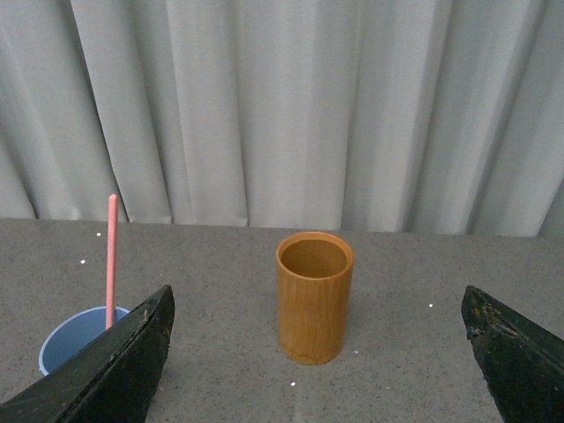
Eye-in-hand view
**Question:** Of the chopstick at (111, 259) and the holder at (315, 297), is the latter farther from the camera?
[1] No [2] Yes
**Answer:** [2]

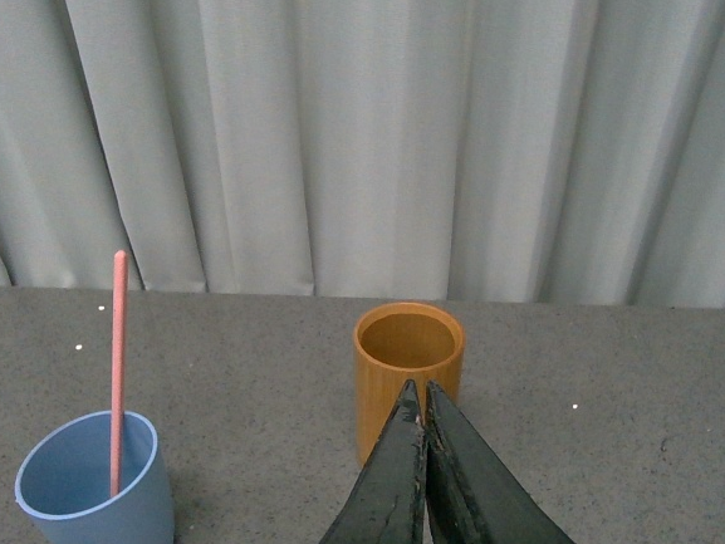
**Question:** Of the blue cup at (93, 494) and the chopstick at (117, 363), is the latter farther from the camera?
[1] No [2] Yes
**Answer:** [1]

